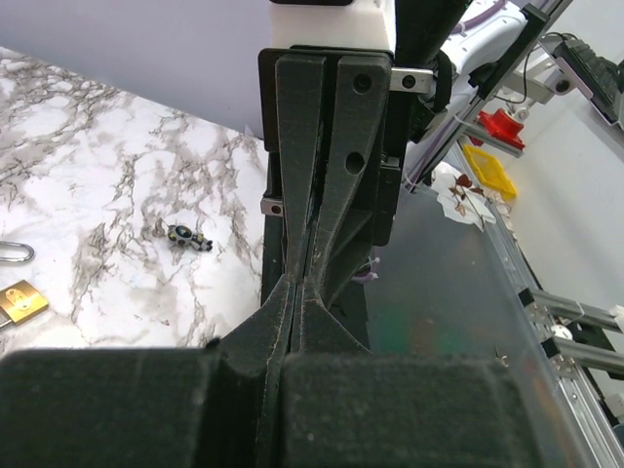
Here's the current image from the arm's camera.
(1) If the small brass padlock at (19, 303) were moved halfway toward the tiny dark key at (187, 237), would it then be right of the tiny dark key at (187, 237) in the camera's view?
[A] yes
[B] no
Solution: [B] no
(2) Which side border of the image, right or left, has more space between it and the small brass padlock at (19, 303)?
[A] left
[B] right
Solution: [B] right
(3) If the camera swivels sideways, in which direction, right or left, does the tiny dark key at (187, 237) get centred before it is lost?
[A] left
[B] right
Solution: [A] left
